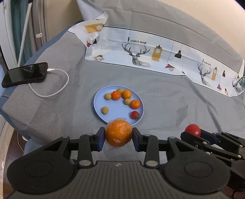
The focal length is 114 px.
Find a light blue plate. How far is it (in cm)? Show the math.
Pixel: (98, 102)
Opposite edges: (93, 101), (144, 107)
Span in pixels = sqrt((144 - 93)^2 + (107 - 101)^2) = 51 px
Actual span ≈ 19.6 cm
Depth = focal length * actual span / span in pixels = 114 * 19.6 / 51 = 43.8 cm
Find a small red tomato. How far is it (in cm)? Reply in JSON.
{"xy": [135, 115], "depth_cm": 41.1}
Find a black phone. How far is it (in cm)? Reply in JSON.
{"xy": [25, 74], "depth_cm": 23.5}
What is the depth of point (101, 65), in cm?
59.1
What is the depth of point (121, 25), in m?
0.579
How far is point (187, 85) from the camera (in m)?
0.635
